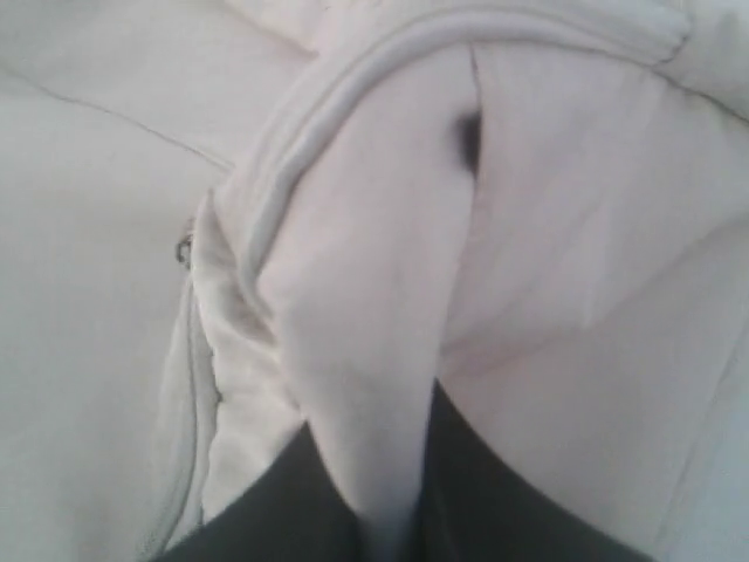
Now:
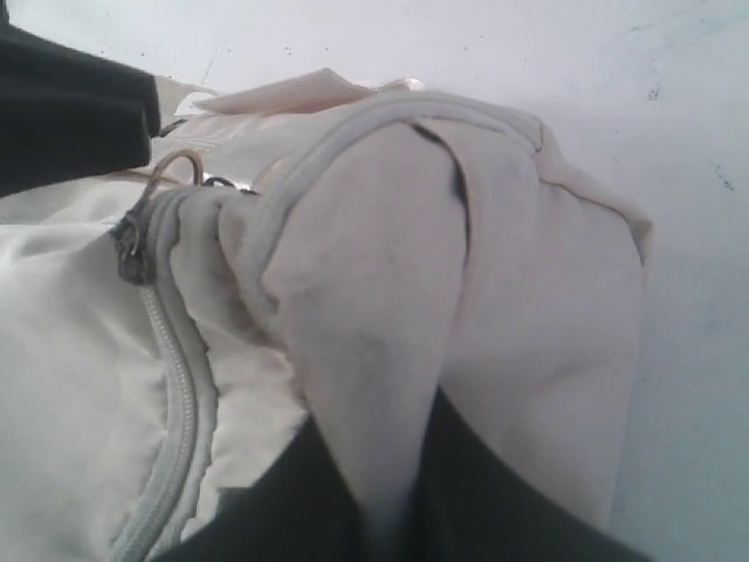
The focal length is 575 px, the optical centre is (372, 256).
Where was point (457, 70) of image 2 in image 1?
out of view
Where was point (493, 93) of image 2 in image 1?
out of view
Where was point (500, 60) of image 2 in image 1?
out of view
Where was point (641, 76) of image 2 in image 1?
out of view
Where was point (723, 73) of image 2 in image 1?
out of view
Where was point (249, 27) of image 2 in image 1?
out of view
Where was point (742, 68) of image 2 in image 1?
out of view
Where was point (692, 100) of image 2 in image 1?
out of view
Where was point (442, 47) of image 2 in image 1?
out of view
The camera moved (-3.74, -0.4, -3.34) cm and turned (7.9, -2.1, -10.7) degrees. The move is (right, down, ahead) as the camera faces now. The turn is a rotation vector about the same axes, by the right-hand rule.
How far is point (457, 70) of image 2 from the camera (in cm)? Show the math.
In image 1: out of view, so can't triangulate
Estimated depth ≈ 42.4 cm
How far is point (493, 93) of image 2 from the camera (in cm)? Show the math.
In image 1: out of view, so can't triangulate
Estimated depth ≈ 39.9 cm
